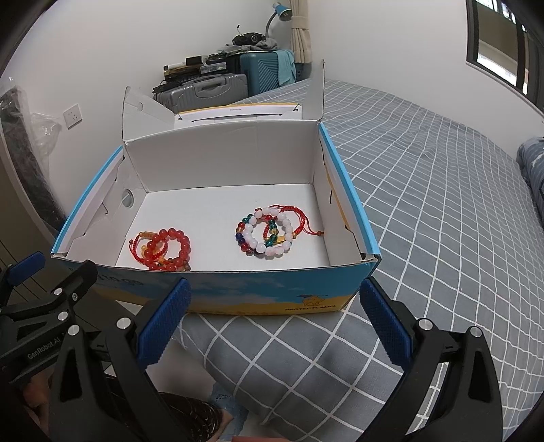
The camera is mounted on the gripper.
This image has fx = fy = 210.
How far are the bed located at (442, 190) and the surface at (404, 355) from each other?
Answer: 50.9 cm.
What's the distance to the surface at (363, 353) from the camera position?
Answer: 17.2 cm.
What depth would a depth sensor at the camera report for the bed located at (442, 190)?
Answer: 39.6 cm.
